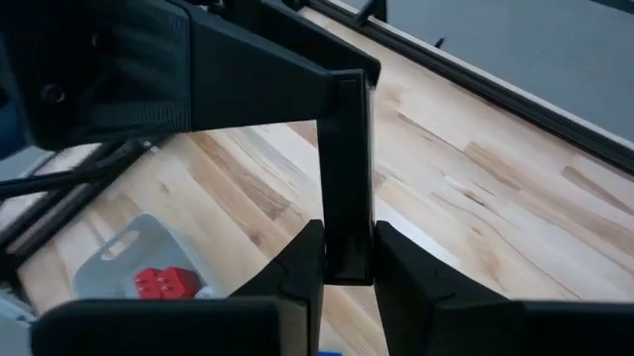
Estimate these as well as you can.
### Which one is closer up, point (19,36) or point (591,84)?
point (19,36)

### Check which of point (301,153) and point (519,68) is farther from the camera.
point (519,68)

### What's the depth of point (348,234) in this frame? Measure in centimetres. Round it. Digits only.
9

